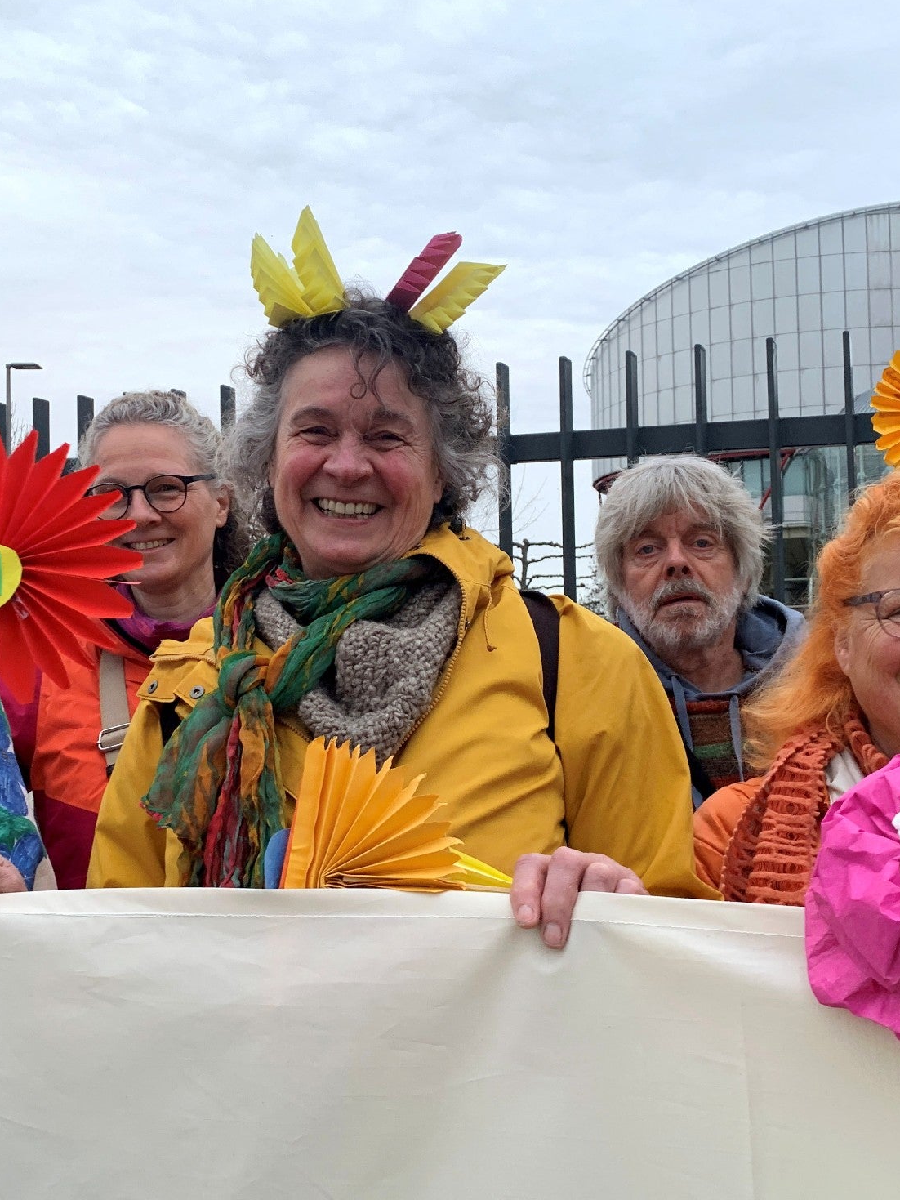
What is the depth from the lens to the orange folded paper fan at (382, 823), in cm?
143.7
